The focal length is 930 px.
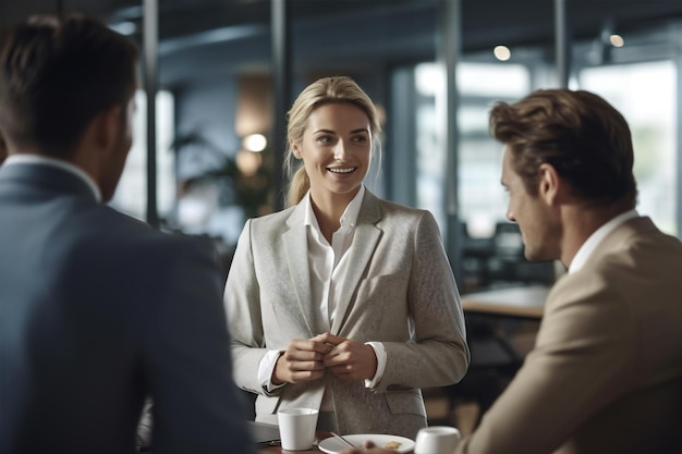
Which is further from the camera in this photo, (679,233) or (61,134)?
(679,233)

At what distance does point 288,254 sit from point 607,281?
109 cm

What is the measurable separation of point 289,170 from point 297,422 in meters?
0.99

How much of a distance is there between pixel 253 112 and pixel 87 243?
5.48m

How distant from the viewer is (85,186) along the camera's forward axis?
1320mm

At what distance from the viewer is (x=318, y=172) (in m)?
2.53

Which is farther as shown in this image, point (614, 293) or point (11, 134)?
point (614, 293)

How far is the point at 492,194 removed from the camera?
22.7 ft

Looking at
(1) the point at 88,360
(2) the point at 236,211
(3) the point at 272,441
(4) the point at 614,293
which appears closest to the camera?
(1) the point at 88,360

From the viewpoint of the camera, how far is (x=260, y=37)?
6703mm

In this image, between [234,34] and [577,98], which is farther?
[234,34]

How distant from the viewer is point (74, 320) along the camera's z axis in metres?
1.22

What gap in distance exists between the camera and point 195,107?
6562mm

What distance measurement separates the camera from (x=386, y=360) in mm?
2355

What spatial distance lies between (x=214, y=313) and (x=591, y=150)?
84 centimetres

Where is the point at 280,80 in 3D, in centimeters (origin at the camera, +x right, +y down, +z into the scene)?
(-41, -99, 630)

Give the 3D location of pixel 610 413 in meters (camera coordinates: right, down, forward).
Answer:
(0.49, 0.34, 1.68)

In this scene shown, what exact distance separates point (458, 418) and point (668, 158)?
2417 millimetres

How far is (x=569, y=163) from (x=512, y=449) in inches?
21.2

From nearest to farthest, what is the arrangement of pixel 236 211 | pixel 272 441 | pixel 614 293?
pixel 614 293, pixel 272 441, pixel 236 211

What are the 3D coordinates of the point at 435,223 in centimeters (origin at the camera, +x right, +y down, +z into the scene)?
(26, -1, 255)

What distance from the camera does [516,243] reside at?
22.2 ft

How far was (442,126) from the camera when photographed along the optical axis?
22.3ft
